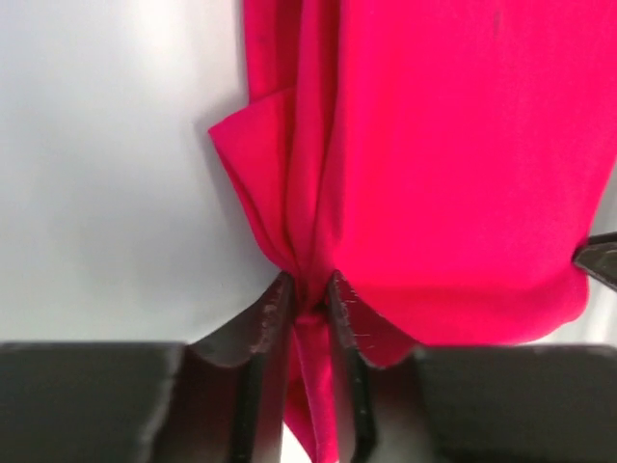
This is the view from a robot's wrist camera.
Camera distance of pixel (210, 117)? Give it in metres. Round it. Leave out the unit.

0.12

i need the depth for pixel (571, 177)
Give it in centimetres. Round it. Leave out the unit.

23

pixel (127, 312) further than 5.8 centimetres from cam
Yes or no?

Yes

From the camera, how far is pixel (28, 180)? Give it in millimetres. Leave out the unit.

99

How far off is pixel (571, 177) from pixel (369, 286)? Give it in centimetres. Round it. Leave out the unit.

16

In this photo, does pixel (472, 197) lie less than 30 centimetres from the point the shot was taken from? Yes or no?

Yes

